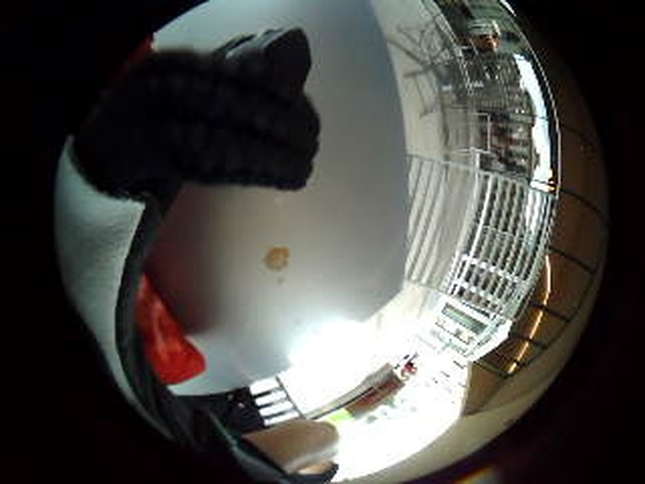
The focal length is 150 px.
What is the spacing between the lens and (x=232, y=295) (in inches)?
2.08

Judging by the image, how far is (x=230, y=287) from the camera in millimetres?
52
